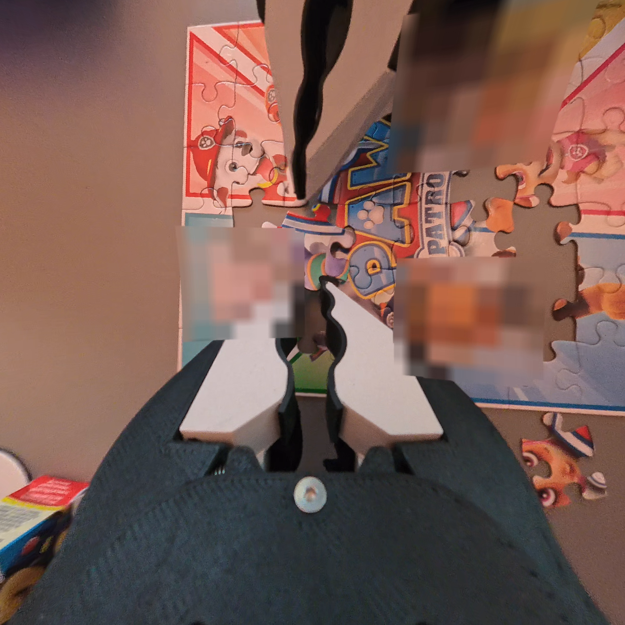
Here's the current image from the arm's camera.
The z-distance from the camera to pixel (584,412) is 14.4 cm.
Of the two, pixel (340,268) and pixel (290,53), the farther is pixel (340,268).
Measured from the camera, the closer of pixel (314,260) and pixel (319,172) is pixel (319,172).
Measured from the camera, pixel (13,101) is 18.1 cm away.
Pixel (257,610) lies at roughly 3.7 cm from the camera.
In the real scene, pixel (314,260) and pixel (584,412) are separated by 17.2 cm, point to point.
